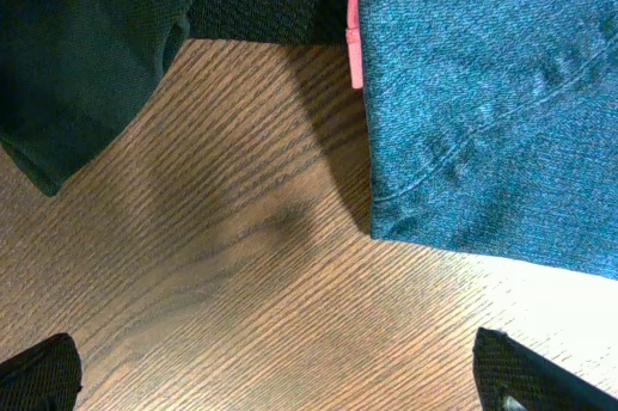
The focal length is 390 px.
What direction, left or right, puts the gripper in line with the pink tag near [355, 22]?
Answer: right
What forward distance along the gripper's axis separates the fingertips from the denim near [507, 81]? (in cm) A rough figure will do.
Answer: 5 cm
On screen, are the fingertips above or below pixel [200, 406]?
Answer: above
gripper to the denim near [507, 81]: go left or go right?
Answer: right
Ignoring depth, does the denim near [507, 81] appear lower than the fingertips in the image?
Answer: no
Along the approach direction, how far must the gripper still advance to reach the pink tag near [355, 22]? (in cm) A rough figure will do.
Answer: 5 cm
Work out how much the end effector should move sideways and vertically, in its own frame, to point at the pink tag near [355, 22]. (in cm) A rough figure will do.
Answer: right by 3 cm, then up by 8 cm
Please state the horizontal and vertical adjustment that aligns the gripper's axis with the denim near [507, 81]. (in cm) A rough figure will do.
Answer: right by 7 cm, then up by 6 cm
